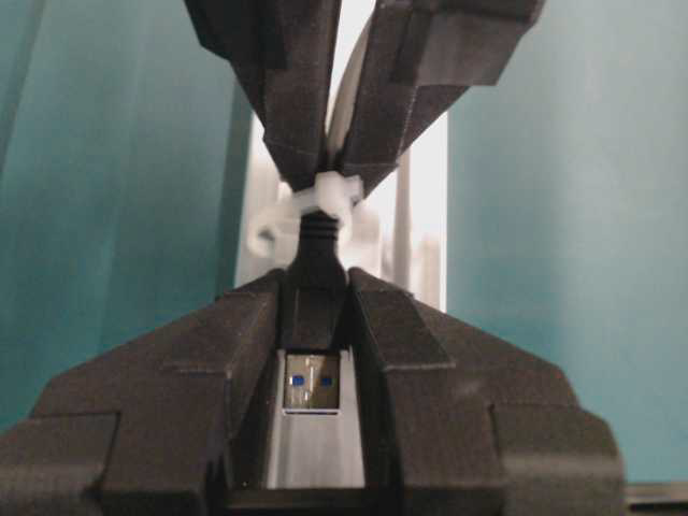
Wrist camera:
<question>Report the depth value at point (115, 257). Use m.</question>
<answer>0.218</answer>
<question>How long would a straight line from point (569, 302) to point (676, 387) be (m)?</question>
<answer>0.041</answer>
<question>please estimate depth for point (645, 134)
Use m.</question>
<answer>0.236</answer>
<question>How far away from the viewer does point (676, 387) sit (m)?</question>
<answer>0.209</answer>
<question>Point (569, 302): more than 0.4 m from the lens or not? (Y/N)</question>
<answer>N.</answer>
